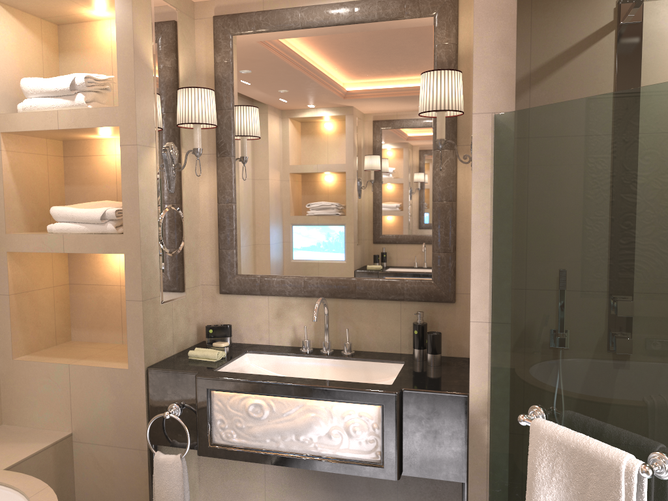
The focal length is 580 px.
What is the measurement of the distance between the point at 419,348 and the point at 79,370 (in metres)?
1.48

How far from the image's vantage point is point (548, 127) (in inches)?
160

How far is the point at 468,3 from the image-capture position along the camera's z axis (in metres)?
2.42

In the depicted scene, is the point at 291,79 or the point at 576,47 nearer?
the point at 576,47

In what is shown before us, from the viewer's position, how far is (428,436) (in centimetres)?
211

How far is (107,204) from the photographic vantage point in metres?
2.59

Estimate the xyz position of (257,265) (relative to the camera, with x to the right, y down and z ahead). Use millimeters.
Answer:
(-366, 70, 2760)

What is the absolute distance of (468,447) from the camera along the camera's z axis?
2072mm

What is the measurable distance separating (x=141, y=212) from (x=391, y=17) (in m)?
1.34

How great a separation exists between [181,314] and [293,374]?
23.4 inches

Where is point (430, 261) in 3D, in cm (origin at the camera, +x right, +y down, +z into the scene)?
(42, 5, 253)

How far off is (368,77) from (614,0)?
3.32ft

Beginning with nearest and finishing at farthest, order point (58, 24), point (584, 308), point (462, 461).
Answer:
point (462, 461) → point (58, 24) → point (584, 308)

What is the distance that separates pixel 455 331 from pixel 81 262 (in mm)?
1863

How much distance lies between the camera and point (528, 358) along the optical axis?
369 centimetres

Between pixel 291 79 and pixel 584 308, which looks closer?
pixel 291 79

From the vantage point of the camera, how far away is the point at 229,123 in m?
2.72

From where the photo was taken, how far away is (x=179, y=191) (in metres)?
2.65

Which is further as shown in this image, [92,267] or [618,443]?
[618,443]

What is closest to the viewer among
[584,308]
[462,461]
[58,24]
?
[462,461]

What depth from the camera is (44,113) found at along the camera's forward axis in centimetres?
245

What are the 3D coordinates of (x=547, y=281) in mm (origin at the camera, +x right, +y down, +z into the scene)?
(1415, 205, 3832)

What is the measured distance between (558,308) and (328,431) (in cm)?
217
